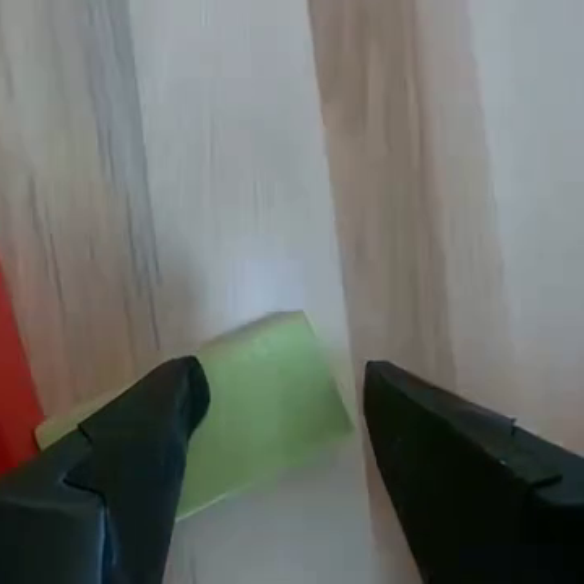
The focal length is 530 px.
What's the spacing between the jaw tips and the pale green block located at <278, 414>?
0.6 centimetres
